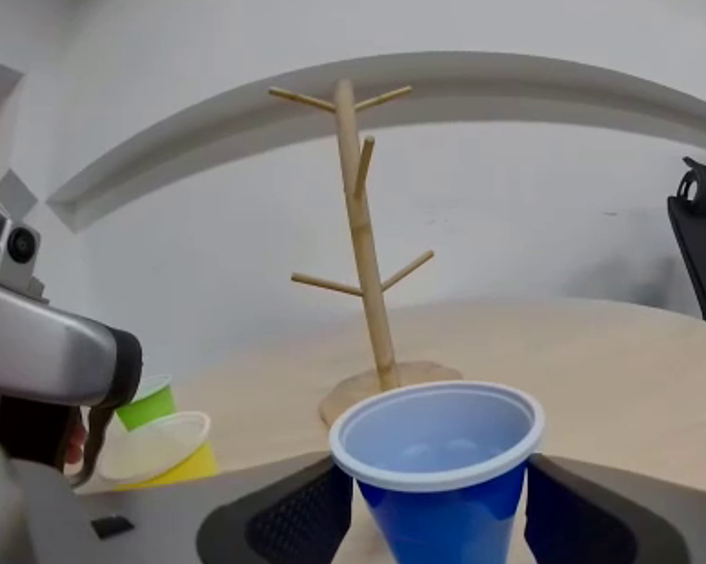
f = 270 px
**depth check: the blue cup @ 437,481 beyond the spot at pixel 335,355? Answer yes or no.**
No.

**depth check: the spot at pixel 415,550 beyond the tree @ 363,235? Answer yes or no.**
No.

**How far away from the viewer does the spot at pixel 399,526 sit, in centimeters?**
Approximately 5.8 cm.

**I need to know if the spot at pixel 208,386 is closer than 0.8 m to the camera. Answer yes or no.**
Yes.

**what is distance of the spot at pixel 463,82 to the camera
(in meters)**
Around 0.795 m.

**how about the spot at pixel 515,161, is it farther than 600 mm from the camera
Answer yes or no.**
Yes.

